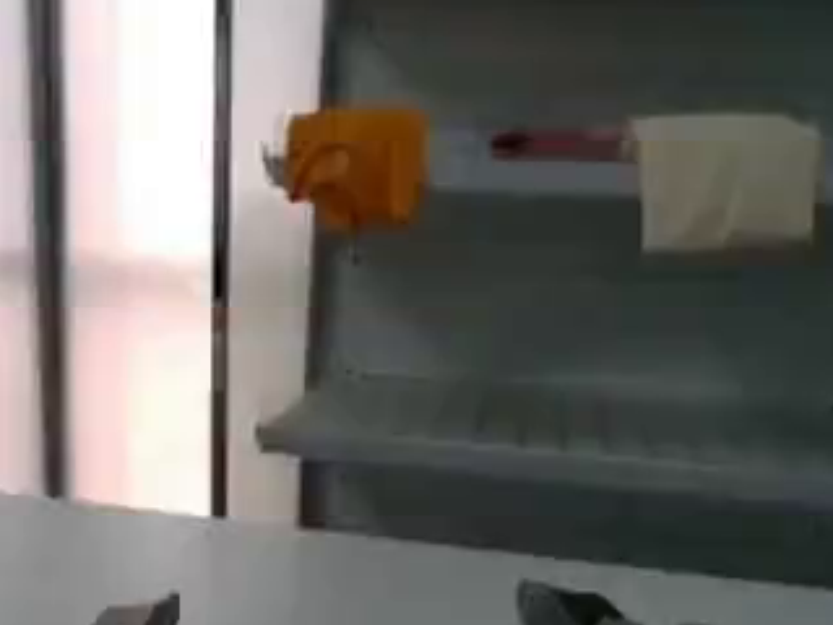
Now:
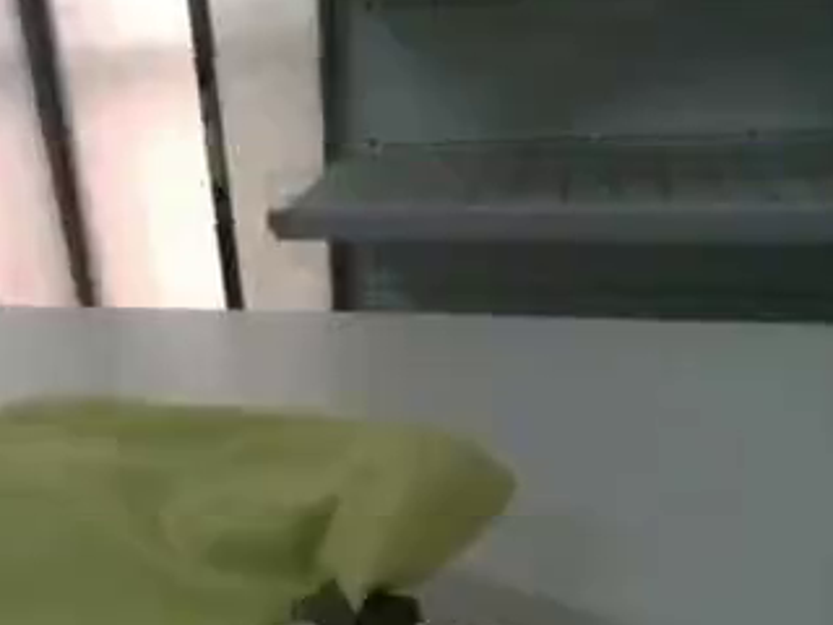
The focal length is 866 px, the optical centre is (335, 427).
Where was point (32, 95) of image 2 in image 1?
[34, 290]
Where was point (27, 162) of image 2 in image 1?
[18, 349]
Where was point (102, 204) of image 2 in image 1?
[84, 395]
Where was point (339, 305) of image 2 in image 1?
[303, 514]
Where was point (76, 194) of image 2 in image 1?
[61, 382]
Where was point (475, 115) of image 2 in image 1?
[441, 358]
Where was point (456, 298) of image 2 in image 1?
[413, 517]
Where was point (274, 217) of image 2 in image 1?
[259, 432]
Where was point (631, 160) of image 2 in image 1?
[577, 412]
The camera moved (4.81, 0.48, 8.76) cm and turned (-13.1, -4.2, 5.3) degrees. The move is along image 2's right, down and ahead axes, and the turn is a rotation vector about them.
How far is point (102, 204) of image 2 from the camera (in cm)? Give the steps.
Match in image 1: (84, 395)
Lens distortion: small
Without the rotation = (84, 395) rotated by (13.1, 4.2, -5.3) degrees = (134, 215)
Shift in x = 134 - 102 = 32 px
Pixels from centre = 134 - 335 = -201 px
Depth = (focal length · move right - pixels from centre · move ahead) / shift = (866 · 4.81 - (-201) · 8.76) / 32 = (4165.46 - (-1760.76)) / 32 = 5926.22 / 32 = 185.2 cm
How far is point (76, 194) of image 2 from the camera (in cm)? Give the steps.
Match in image 1: (61, 382)
Lens distortion: small
Without the rotation = (61, 382) rotated by (13.1, 4.2, -5.3) degrees = (109, 204)
Shift in x = 109 - 76 = 33 px
Pixels from centre = 109 - 335 = -226 px
Depth = (focal length · move right - pixels from centre · move ahead) / shift = (866 · 4.81 - (-226) · 8.76) / 33 = (4165.46 - (-1979.76)) / 33 = 6145.22 / 33 = 186.2 cm
